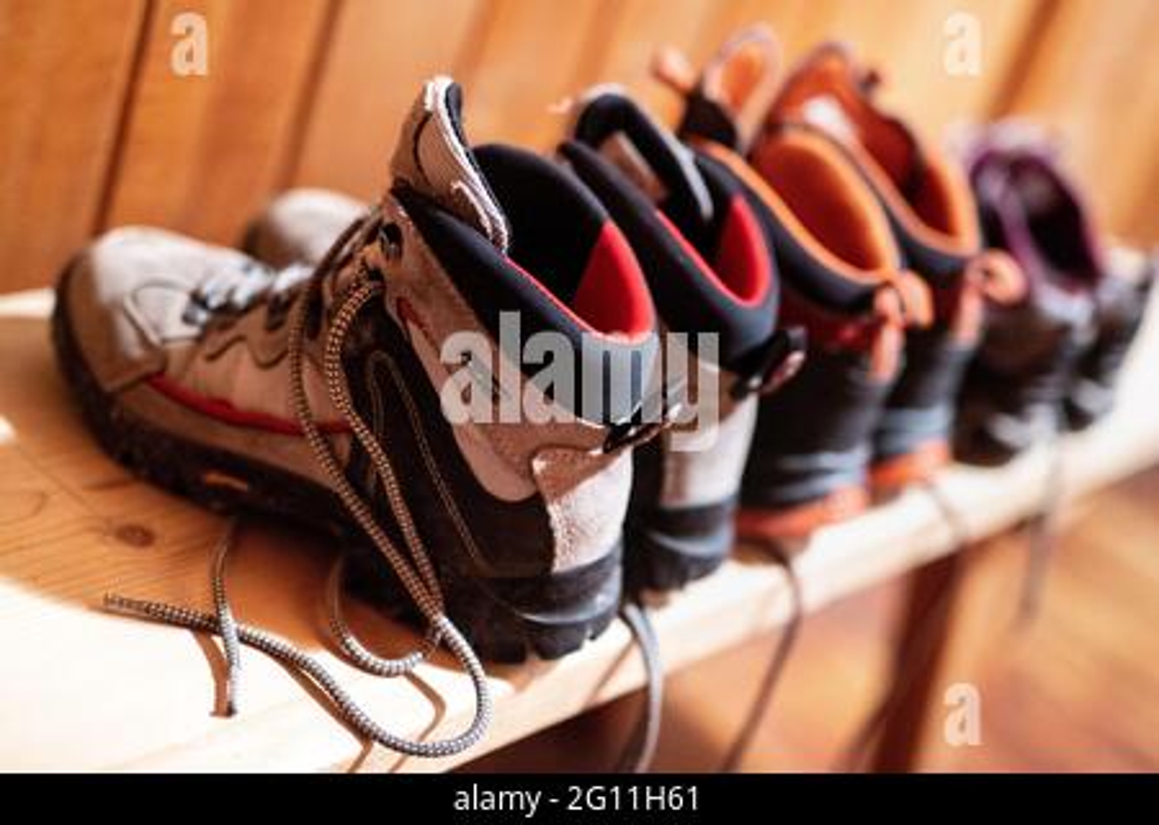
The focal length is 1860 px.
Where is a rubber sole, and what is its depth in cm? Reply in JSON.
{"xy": [320, 509], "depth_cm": 70.1}
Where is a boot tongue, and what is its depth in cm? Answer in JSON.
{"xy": [446, 161], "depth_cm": 62.5}
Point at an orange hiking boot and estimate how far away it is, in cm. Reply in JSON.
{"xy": [812, 292], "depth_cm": 77.1}
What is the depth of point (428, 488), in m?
0.664
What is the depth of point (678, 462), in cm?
72.5
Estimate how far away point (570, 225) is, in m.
0.680
